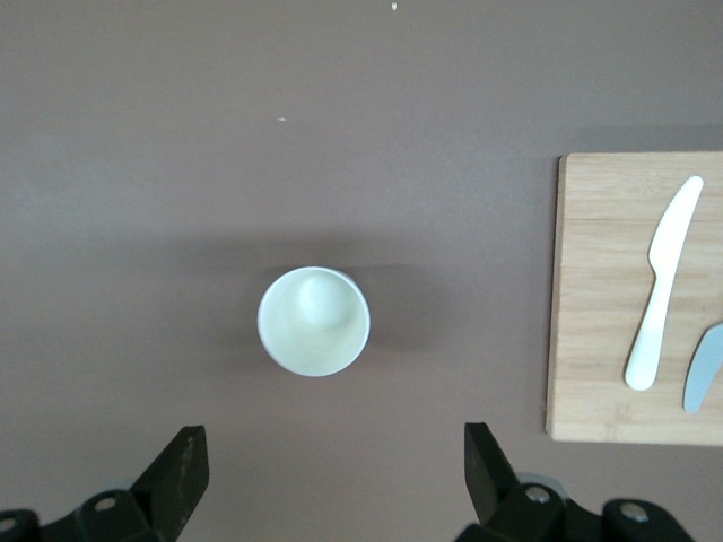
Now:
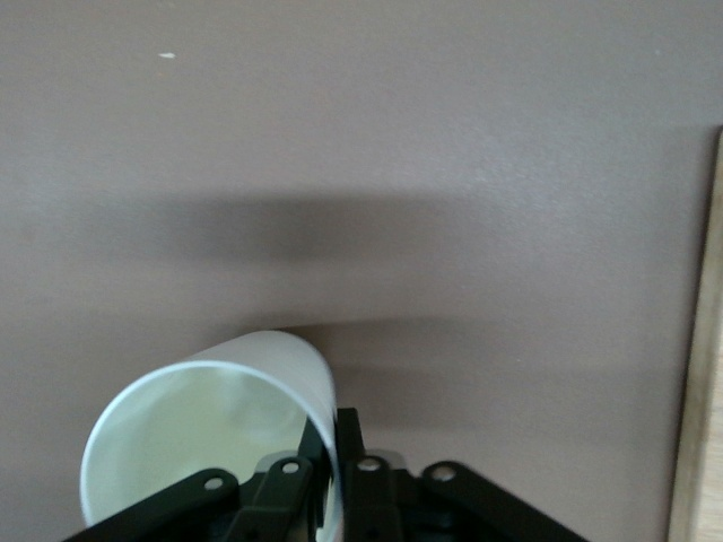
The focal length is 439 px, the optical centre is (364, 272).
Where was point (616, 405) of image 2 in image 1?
[517, 300]
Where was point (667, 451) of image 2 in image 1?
[543, 323]
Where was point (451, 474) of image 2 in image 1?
on the gripper
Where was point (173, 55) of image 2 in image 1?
[285, 119]
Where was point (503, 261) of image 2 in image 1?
[457, 225]
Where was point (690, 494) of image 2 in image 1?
[552, 341]
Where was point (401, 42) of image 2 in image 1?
[404, 114]
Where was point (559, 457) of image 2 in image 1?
[489, 329]
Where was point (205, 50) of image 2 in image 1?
[302, 116]
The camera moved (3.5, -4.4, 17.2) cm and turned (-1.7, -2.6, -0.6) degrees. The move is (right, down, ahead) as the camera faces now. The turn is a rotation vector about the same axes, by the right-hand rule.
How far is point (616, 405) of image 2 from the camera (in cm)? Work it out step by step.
Same point in image 1: (517, 300)
Lens distortion: small
With the camera's turn undone = (517, 300) rotated by (1.7, 2.6, 0.6) degrees = (539, 289)
Shift in y = 289 - 405 = -116 px
Pixels from centre = 289 - 272 = 17 px
Depth = (focal length × move down - pixels from centre × move ahead) / shift = (439 × (-4.4) - 17 × 17.2) / (-116) = (-1931.6 - 292.4) / (-116) = -2224 / (-116) = 19.2 cm
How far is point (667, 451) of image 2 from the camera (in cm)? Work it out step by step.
Same point in image 1: (543, 323)
Lens distortion: small
With the camera's turn undone = (543, 323) rotated by (1.7, 2.6, 0.6) degrees = (566, 313)
Shift in y = 313 - 451 = -138 px
Pixels from centre = 313 - 272 = 41 px
Depth = (focal length × move down - pixels from centre × move ahead) / shift = (439 × (-4.4) - 41 × 17.2) / (-138) = (-1931.6 - 705.2) / (-138) = -2636.8 / (-138) = 19.1 cm
